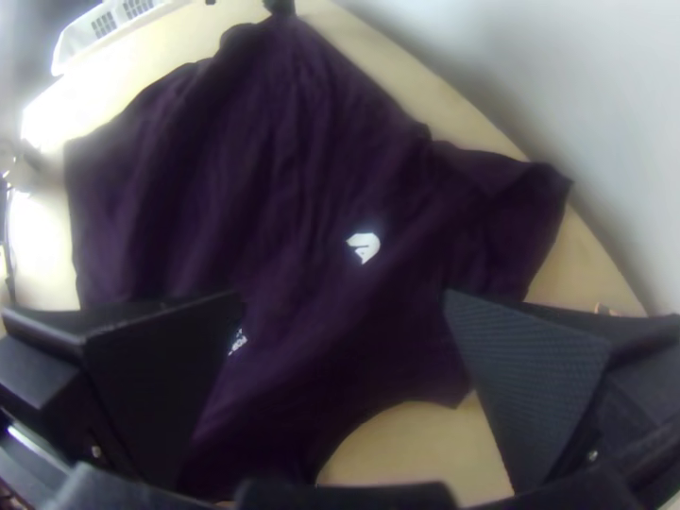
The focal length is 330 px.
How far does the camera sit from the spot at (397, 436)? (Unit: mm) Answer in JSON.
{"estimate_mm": 288}
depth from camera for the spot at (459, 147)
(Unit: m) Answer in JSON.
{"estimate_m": 0.397}
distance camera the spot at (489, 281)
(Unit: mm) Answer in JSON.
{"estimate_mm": 325}
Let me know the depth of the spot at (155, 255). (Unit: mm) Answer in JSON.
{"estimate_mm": 323}
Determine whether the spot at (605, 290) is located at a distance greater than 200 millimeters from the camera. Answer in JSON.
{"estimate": true}
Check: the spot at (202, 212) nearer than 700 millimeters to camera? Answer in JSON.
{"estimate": true}
